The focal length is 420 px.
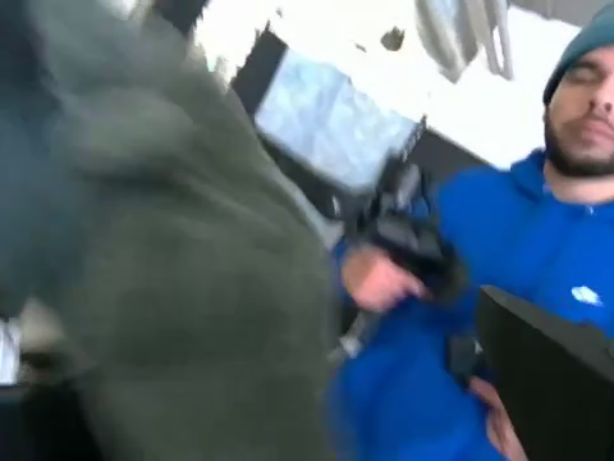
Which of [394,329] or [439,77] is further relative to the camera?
[439,77]

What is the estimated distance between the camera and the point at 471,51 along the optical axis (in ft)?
11.114

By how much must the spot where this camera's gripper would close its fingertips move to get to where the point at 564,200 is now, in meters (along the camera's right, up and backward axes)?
(0.440, 0.074, -0.591)

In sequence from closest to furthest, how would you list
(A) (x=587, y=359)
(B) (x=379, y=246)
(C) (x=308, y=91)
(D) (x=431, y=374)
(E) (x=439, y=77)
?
(A) (x=587, y=359), (B) (x=379, y=246), (D) (x=431, y=374), (C) (x=308, y=91), (E) (x=439, y=77)

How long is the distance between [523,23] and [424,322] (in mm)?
3192

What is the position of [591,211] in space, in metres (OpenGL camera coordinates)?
(0.490, 0.032, -0.672)

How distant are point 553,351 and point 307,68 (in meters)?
2.534

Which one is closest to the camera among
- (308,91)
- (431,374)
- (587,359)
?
(587,359)

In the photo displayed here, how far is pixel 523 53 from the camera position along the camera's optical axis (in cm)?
298.7

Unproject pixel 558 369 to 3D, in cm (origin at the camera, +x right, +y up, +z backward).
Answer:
(4.5, -2.5, -7.0)

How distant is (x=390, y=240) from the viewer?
0.573 metres

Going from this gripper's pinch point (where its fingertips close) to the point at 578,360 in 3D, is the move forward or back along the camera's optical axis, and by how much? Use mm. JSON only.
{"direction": "back", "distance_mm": 43}

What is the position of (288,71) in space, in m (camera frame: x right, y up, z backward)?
(-0.105, 0.932, -2.446)

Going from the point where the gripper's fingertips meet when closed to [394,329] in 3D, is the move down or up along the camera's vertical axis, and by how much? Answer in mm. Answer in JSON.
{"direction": "down", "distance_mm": 165}

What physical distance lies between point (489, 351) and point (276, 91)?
2.520m

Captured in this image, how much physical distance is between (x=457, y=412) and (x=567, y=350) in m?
0.665

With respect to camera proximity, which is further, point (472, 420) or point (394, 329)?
point (394, 329)

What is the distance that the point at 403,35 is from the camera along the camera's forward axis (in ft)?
11.686

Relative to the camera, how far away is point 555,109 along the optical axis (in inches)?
26.47

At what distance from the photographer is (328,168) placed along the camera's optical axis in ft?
7.734

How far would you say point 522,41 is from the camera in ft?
9.822

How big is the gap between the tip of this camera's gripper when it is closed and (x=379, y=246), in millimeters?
491

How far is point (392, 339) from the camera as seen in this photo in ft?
2.488

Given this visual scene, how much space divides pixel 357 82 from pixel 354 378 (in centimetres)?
189.9

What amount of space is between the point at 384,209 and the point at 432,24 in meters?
3.481

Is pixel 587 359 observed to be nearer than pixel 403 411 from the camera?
Yes

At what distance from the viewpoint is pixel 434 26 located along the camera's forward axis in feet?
11.261
